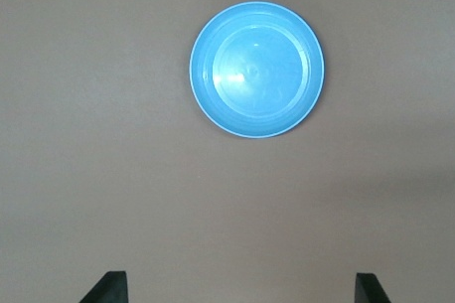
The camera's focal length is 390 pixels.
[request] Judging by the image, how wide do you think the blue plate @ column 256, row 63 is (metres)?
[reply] Just about 0.199 metres.
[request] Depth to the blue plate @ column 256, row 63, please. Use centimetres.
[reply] Depth: 59.0 centimetres.
